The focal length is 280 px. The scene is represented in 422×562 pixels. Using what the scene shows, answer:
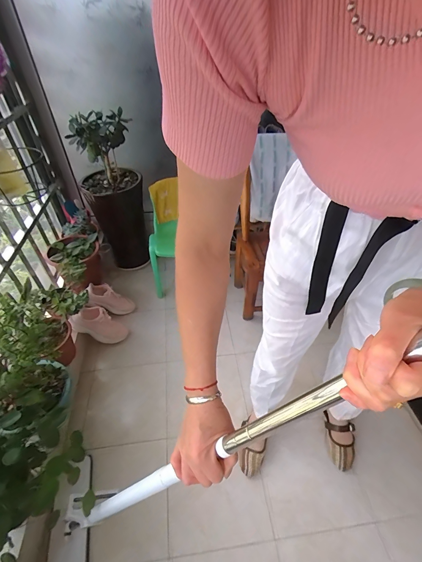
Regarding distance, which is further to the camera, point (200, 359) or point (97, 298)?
point (97, 298)

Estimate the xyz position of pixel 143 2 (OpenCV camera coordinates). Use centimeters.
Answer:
(-28.8, -118.3, 118.1)

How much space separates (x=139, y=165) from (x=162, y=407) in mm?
1144

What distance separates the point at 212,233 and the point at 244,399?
897 millimetres

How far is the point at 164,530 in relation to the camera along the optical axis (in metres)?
0.813

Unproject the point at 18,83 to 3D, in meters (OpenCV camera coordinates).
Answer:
(-0.825, -0.847, 1.196)

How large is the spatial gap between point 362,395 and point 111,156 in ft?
4.586

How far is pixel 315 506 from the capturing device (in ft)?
2.745

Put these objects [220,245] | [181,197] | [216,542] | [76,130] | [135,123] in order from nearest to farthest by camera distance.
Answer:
[181,197], [220,245], [216,542], [76,130], [135,123]

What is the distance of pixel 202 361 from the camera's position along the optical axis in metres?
0.390

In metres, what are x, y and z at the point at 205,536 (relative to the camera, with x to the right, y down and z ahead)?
(-0.016, 0.739, 0.804)

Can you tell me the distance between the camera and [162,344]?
1.254 m

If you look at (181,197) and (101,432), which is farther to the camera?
(101,432)

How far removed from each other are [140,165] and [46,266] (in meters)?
0.668

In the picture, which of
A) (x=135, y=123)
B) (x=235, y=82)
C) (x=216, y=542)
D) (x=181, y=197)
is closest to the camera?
(x=235, y=82)

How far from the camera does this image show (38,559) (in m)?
0.721

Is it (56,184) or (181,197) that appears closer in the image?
(181,197)

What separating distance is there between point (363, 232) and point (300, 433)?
82.3 centimetres

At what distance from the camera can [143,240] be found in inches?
65.27

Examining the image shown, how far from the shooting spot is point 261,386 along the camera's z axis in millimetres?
816

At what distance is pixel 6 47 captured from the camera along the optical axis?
1.154 meters

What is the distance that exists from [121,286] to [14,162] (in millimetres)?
871

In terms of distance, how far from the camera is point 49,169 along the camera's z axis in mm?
1364
